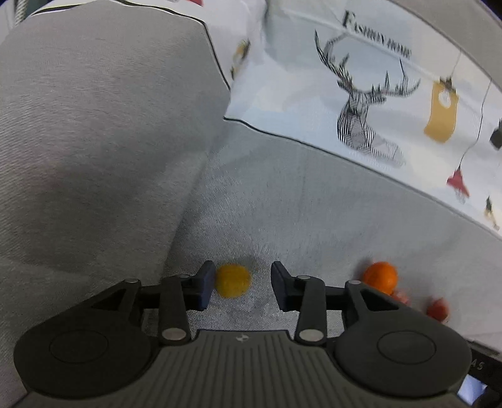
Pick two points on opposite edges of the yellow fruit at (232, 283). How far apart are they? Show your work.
Real size ≈ 2.8 cm
Edge pixels: (232, 298), (234, 263)
Apparent size = sqrt((234 - 232)^2 + (298 - 263)^2) = 35 px
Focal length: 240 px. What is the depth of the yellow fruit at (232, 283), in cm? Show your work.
Depth = focal length * real size / apparent size = 240 * 2.8 / 35 = 19.2 cm
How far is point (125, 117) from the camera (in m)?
0.12
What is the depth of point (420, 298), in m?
0.21
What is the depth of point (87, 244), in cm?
11.2
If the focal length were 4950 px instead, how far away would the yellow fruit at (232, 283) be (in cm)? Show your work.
Depth = focal length * real size / apparent size = 4950 * 2.8 / 35 = 396.0 cm
